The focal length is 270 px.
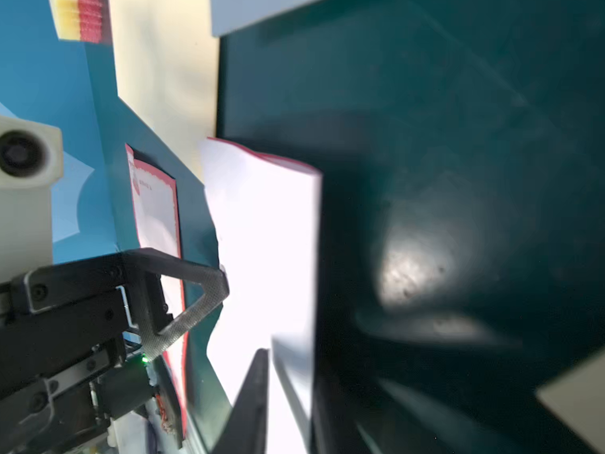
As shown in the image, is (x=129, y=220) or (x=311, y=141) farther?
(x=129, y=220)

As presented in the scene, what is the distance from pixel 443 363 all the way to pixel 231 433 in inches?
2.06

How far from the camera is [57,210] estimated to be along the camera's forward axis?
1.547 feet

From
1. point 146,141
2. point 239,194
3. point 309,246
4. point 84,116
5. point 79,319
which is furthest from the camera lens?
point 84,116

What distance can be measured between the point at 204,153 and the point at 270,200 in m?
0.057

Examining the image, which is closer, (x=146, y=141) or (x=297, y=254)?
(x=297, y=254)

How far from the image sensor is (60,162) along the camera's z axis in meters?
0.126

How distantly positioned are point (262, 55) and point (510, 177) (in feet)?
0.256

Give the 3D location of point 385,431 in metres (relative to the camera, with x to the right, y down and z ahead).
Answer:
(0.024, 0.056, 0.084)

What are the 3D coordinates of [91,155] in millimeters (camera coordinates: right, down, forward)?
(-392, -125, 460)

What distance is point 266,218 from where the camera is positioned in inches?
3.52

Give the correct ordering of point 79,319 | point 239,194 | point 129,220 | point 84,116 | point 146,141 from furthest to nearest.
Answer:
point 84,116
point 129,220
point 146,141
point 79,319
point 239,194

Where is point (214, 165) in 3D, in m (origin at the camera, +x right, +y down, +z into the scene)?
(-0.039, -0.025, 0.114)

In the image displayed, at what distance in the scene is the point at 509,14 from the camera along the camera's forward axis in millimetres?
44

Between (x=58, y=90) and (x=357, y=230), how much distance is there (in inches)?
22.47

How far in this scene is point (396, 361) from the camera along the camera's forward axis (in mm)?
76

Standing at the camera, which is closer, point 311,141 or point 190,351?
point 311,141

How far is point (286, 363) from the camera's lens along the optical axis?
91 millimetres

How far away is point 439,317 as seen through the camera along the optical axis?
2.52 inches

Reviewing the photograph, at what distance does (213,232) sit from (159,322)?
2.29 inches

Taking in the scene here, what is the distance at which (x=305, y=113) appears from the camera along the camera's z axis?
0.259 feet

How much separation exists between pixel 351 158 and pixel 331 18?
3.3 cm

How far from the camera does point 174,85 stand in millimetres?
143
